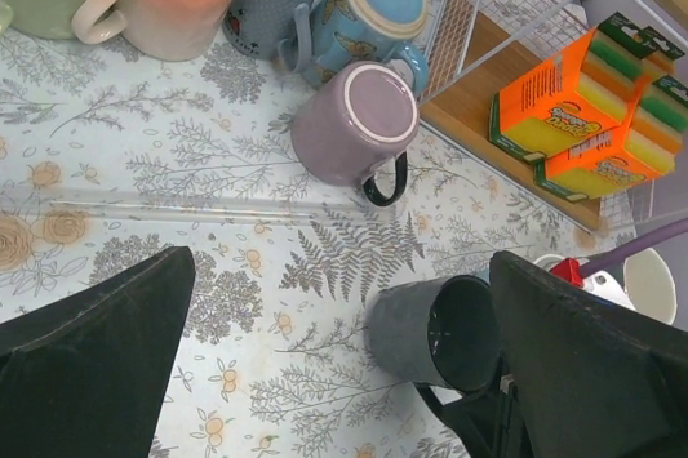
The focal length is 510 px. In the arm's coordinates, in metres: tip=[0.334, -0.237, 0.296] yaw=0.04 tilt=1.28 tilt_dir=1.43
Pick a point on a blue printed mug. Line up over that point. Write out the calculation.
Blue printed mug: pixel (371, 14)
Going straight down, the gripper lands at: (155, 335)
Offset right in the image ~ 0.108 m
Offset up in the image ~ 0.243 m
Image right, in the arm's axes = (cos(yaw), sin(yaw)) = (cos(0.04), sin(0.04)) = (0.999, 0.040)
Image up, in the arm's axes = (-sin(yaw), cos(yaw)) = (-0.040, 0.999)
Move = offset right * image right + offset up * image up = 0.108 * (0.999, 0.040) + 0.243 * (-0.040, 0.999) = (0.098, 0.247) m
Target = tip + move = (0.334, -0.237) + (0.098, 0.247) = (0.432, 0.010) m
Distance to move = sqrt(0.098**2 + 0.247**2) = 0.266 m
Already lined up (within 0.02 m)? 0.266 >= 0.02, so no
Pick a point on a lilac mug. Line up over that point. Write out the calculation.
Lilac mug: pixel (359, 124)
Going straight down, the gripper lands at: (155, 335)
Offset right in the image ~ 0.116 m
Offset up in the image ~ 0.161 m
Image right, in the arm's axes = (cos(yaw), sin(yaw)) = (cos(0.04), sin(0.04)) = (0.999, 0.040)
Image up, in the arm's axes = (-sin(yaw), cos(yaw)) = (-0.040, 0.999)
Move = offset right * image right + offset up * image up = 0.116 * (0.999, 0.040) + 0.161 * (-0.040, 0.999) = (0.109, 0.165) m
Target = tip + move = (0.334, -0.237) + (0.109, 0.165) = (0.443, -0.072) m
Distance to move = sqrt(0.109**2 + 0.165**2) = 0.198 m
Already lined up (within 0.02 m)? 0.198 >= 0.02, so no
